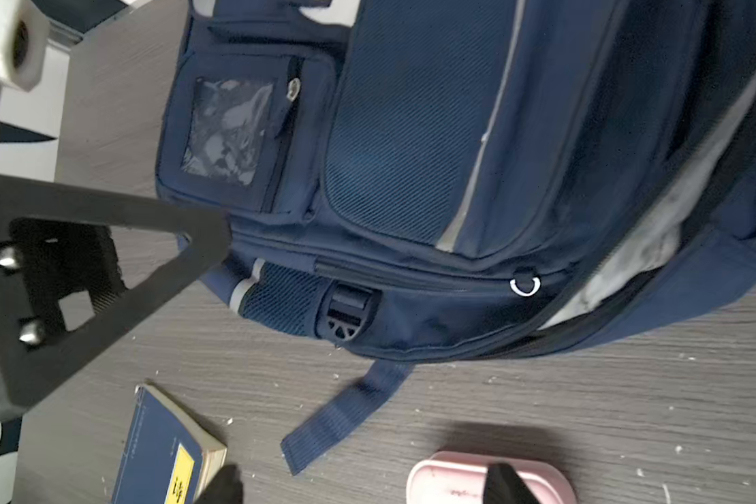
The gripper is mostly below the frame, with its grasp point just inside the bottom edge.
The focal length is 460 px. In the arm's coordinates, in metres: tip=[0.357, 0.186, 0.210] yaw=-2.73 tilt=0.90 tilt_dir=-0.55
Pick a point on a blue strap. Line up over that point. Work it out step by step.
Blue strap: at (361, 398)
Spot straight below the gripper: (588, 398)
Gap right in the picture: about -0.150 m
Gap up in the picture: about -0.010 m
Picture right, in the arm's axes = (cos(yaw), sin(yaw)) = (cos(-2.73), sin(-2.73)) = (-0.916, -0.400)
Picture up, in the arm's axes = (-sin(yaw), cos(yaw)) = (0.400, -0.916)
Move = gap right * picture right + gap up * picture up = -0.150 * (-0.916, -0.400) + (-0.010) * (0.400, -0.916) = (0.133, 0.069) m
Goal = tip + move = (0.357, 0.186) + (0.133, 0.069) = (0.490, 0.255) m
Distance to move = sqrt(0.133^2 + 0.069^2) = 0.150 m
Lined up before the move (within 0.02 m)? 0.150 >= 0.02, so no
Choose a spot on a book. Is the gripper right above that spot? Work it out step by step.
Book: at (174, 455)
Spot straight below the gripper: (588, 398)
Gap right in the picture: about -0.346 m
Gap up in the picture: about -0.067 m
Picture right, in the arm's axes = (cos(yaw), sin(yaw)) = (cos(-2.73), sin(-2.73)) = (-0.916, -0.400)
Picture up, in the arm's axes = (-sin(yaw), cos(yaw)) = (0.400, -0.916)
Move = gap right * picture right + gap up * picture up = -0.346 * (-0.916, -0.400) + (-0.067) * (0.400, -0.916) = (0.290, 0.200) m
Goal = tip + move = (0.357, 0.186) + (0.290, 0.200) = (0.647, 0.386) m
Distance to move = sqrt(0.290^2 + 0.200^2) = 0.352 m
Lined up (within 0.02 m)? 0.352 >= 0.02, so no
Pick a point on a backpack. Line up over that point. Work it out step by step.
Backpack: at (538, 83)
Spot straight below the gripper: (588, 398)
Gap right in the picture: about 0.004 m
Gap up in the picture: about 0.143 m
Picture right, in the arm's axes = (cos(yaw), sin(yaw)) = (cos(-2.73), sin(-2.73)) = (-0.916, -0.400)
Picture up, in the arm's axes = (-sin(yaw), cos(yaw)) = (0.400, -0.916)
Move = gap right * picture right + gap up * picture up = 0.004 * (-0.916, -0.400) + 0.143 * (0.400, -0.916) = (0.054, -0.133) m
Goal = tip + move = (0.357, 0.186) + (0.054, -0.133) = (0.411, 0.053) m
Distance to move = sqrt(0.054^2 + (-0.133)^2) = 0.144 m
Lined up before the move (within 0.02 m)? 0.144 >= 0.02, so no
